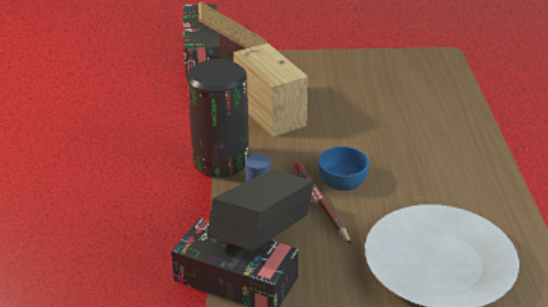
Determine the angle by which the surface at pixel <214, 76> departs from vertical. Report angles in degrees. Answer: approx. 90 deg
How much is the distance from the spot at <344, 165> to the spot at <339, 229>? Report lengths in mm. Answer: approx. 117 mm
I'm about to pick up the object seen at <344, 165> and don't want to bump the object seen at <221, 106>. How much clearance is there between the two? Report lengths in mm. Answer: approx. 83 mm
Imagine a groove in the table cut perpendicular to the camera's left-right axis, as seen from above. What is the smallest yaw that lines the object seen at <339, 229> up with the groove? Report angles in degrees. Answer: approx. 20 deg
